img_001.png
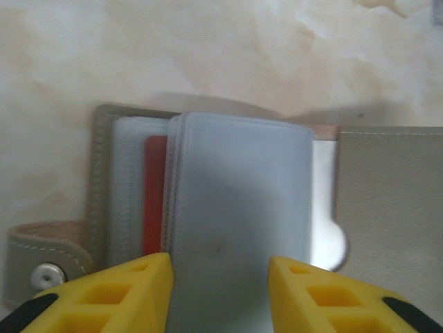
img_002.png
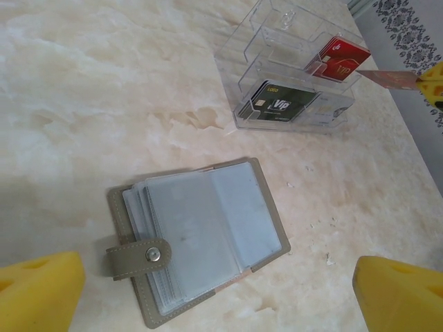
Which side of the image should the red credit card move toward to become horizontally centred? left
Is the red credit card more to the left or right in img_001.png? left
